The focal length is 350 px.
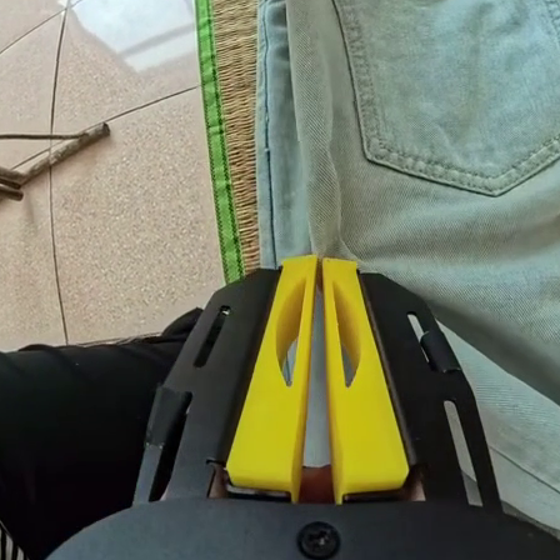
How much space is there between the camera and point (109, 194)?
74.6 centimetres

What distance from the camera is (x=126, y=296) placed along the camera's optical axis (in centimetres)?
74.6

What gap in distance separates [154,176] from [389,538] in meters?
0.78

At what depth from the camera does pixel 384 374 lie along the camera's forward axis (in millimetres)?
76

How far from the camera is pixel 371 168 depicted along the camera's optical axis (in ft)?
0.52

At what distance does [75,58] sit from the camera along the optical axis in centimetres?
76.3

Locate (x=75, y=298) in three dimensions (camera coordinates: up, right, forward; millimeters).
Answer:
(-47, -502, 780)

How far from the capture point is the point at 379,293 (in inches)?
3.86

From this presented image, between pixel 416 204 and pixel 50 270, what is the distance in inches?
36.13

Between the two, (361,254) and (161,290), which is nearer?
(361,254)

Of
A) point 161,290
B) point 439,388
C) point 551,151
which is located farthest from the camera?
point 161,290

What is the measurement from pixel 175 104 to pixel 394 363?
2.592 ft

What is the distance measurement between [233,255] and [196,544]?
0.16m

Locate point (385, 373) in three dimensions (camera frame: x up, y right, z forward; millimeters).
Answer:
(-22, 24, 77)

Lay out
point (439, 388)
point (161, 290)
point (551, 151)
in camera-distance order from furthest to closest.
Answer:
point (161, 290)
point (551, 151)
point (439, 388)

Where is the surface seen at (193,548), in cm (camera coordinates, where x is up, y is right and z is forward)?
(-4.1, -1.4, 4.4)

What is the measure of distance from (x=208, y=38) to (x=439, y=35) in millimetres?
147

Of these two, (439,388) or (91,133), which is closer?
(439,388)

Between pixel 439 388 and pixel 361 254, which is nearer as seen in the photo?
pixel 439 388

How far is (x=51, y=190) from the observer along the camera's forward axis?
0.79 meters

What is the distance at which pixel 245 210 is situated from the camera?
0.625 feet

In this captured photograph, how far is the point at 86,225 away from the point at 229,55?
715 mm

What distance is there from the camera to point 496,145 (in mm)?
149
